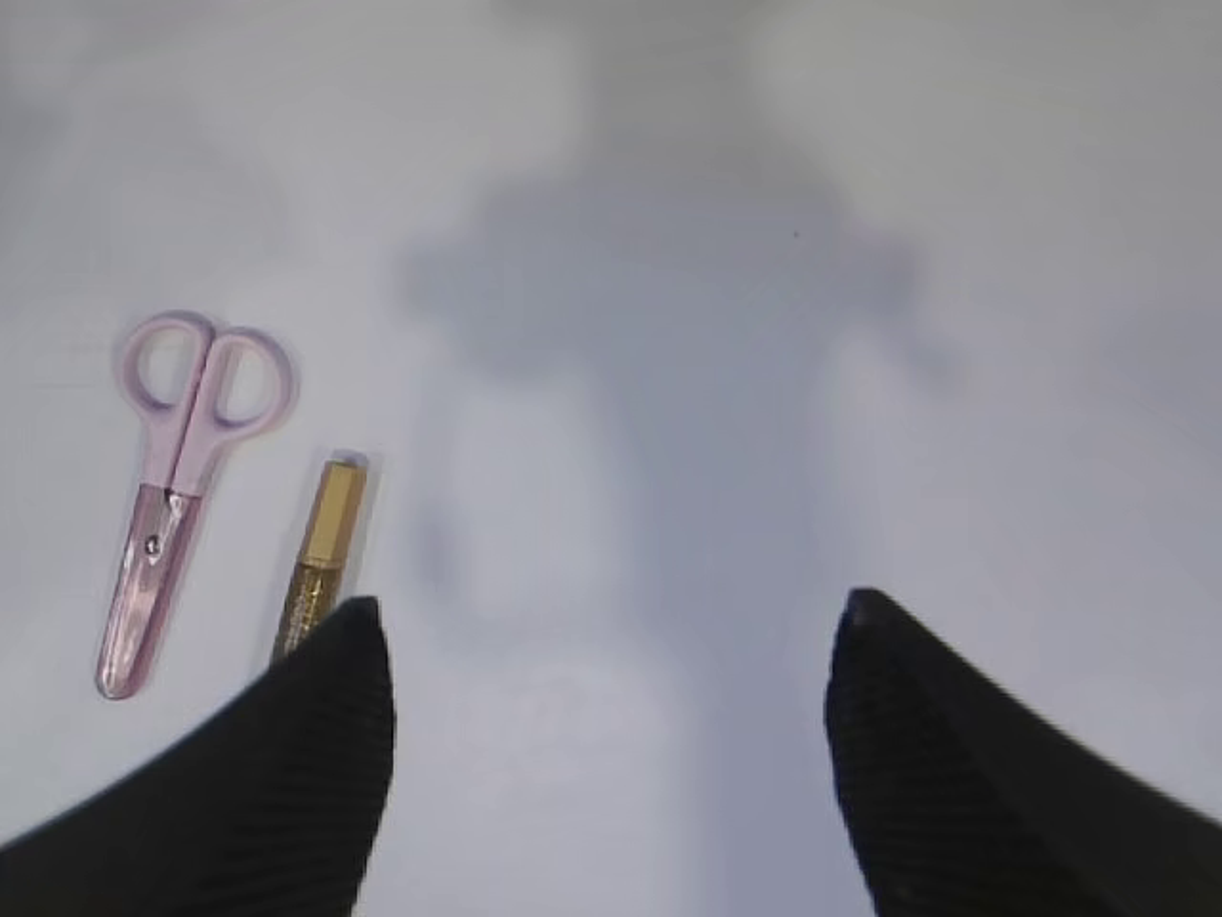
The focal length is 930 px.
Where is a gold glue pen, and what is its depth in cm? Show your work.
Location: (321, 554)
Endpoints: (298, 554), (346, 567)
Span in the image = sqrt((346 - 298)^2 + (567 - 554)^2) = 50 px
Real span: about 1.5 cm
Distance from the camera = focal length * real span / span in the image = 930 * 1.5 / 50 = 27.9 cm
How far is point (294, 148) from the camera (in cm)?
30.5
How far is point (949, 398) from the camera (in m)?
0.308
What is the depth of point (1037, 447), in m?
0.308
